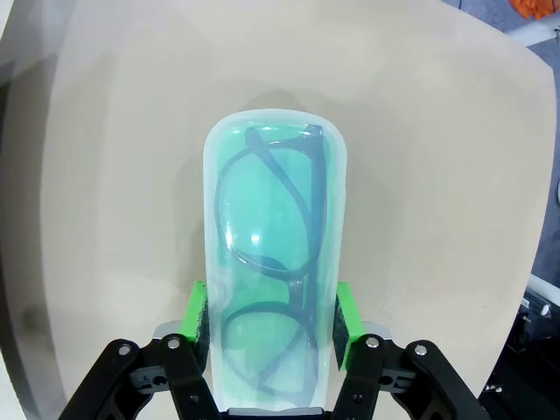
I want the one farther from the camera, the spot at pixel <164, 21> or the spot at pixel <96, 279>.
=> The spot at pixel <96, 279>
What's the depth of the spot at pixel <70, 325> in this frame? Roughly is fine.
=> 6 inches
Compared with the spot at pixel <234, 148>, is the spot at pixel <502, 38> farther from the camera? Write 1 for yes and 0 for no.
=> 1
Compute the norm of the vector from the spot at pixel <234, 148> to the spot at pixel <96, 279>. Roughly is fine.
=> 5 inches
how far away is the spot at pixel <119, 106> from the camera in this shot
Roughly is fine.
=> 6 inches
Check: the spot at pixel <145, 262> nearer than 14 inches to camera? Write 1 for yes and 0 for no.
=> 1
